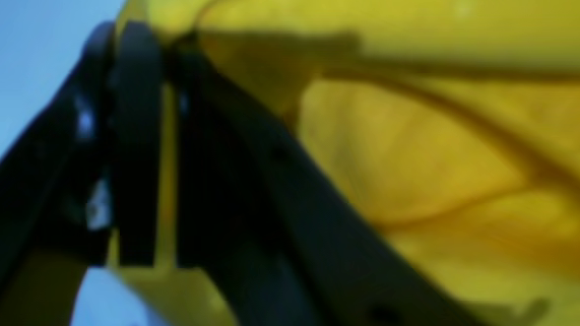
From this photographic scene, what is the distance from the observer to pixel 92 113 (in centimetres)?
8.4

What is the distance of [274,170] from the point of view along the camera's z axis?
0.08 m

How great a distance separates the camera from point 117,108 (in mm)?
85

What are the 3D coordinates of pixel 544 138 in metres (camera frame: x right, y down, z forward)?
(0.072, -0.008, 0.186)

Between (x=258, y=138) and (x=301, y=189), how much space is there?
0.01 m

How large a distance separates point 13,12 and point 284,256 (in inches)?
8.30

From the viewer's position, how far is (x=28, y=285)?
0.06 meters

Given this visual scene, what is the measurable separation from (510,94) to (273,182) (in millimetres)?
125

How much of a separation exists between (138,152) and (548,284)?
0.514ft

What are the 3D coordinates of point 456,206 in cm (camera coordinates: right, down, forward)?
(4.8, 1.2, 18.7)

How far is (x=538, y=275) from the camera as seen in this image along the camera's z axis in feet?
0.65

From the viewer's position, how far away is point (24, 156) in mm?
76

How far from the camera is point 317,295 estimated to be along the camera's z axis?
6.4 centimetres

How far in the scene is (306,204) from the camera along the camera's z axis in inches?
2.94

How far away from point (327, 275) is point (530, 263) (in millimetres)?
149

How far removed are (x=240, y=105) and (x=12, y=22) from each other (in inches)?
7.23

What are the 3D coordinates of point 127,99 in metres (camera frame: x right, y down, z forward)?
(-0.025, -0.010, 0.085)

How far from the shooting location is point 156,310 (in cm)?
23.8

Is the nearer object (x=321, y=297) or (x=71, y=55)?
(x=321, y=297)
